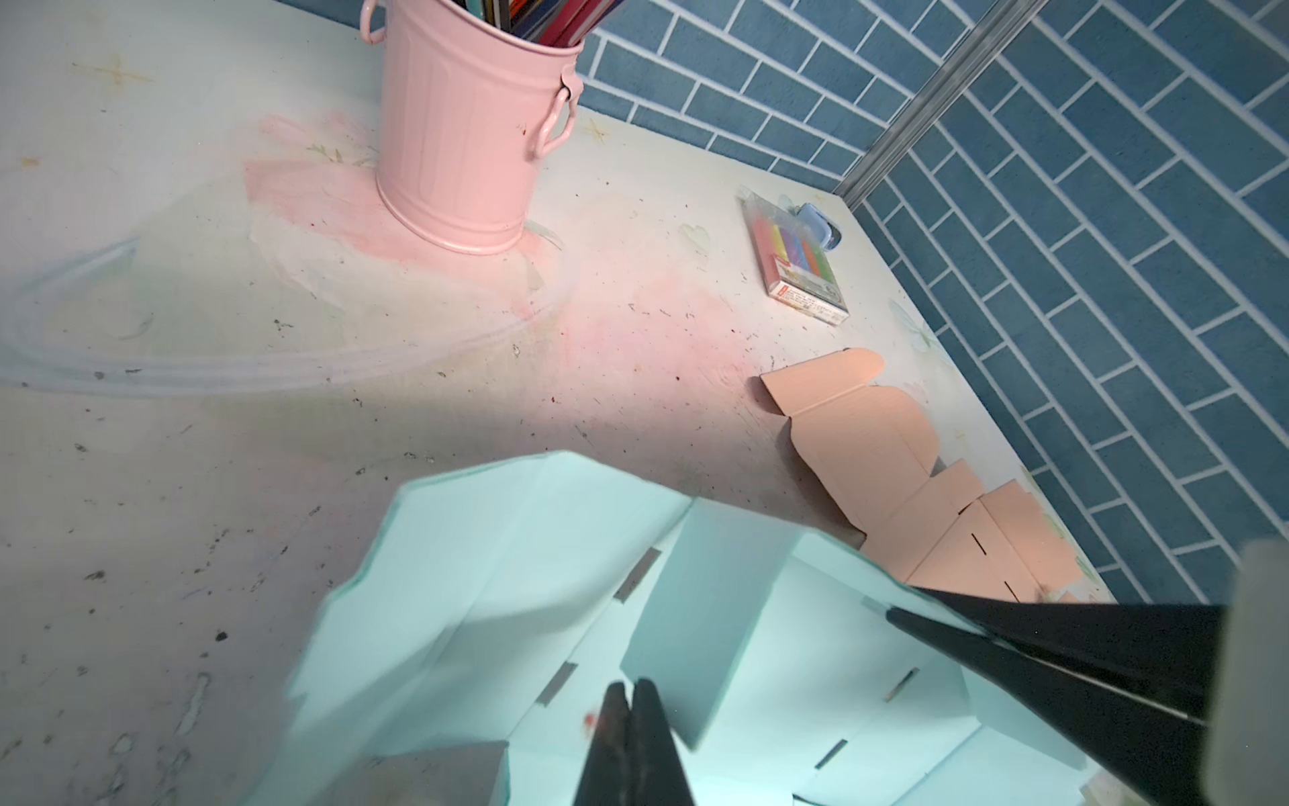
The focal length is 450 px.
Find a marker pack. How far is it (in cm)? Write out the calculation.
Location: (803, 266)
Edges: (766, 200), (814, 317)
Size in pixels = sqrt((814 - 766)^2 + (317 - 200)^2) = 126 px
Physical size: about 14.5 cm
Distance from the camera = focal length * physical size / size in pixels = 450 * 14.5 / 126 = 51.8 cm
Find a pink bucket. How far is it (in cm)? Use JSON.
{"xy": [467, 140], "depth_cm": 23.7}
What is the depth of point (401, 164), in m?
0.256
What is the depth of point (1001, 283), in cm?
62.4
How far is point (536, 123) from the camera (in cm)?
24.5
